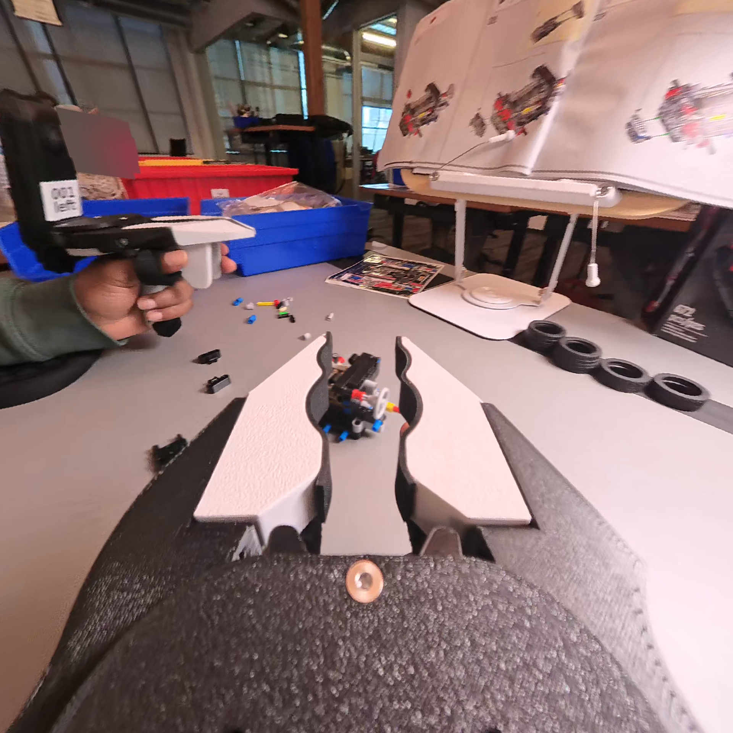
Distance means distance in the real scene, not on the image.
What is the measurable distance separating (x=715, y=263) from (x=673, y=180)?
133 millimetres

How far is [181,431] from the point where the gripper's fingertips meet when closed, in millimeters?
193

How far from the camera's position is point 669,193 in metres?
0.281

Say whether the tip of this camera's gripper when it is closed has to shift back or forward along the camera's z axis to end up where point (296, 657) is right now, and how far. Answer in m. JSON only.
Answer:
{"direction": "back", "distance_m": 0.111}

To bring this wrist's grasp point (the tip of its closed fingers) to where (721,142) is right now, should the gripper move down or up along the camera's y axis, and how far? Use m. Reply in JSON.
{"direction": "up", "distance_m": 0.178}

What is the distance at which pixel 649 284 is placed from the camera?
1.605 meters

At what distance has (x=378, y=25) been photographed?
4696mm

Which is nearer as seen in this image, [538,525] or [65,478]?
[538,525]

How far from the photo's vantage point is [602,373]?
1.028 ft

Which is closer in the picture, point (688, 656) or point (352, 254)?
point (688, 656)

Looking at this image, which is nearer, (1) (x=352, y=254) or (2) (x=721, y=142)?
(2) (x=721, y=142)

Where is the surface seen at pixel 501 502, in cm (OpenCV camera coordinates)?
(2.9, 2.9, 6.6)

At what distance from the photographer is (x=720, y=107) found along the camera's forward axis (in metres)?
0.262

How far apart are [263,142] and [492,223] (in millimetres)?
2740

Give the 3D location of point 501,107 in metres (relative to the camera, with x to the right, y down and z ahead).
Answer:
(0.156, -0.301, 0.358)

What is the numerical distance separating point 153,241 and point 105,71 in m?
7.756

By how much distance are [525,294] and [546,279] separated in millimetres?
1668

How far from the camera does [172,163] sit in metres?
1.110

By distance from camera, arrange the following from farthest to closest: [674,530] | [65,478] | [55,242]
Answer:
[55,242], [65,478], [674,530]

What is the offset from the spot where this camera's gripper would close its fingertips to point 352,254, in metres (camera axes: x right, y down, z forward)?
(-0.029, -0.227, 0.508)

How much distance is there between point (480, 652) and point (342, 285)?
51.9 cm

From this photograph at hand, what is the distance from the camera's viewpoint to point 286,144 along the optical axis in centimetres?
321.9

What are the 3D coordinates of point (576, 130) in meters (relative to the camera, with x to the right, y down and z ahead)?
(0.214, -0.240, 0.313)

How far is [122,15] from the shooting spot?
4893 mm

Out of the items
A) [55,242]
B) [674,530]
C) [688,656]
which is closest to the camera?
[688,656]

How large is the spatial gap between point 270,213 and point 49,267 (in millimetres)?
313

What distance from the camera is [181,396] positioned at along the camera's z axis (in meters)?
0.287
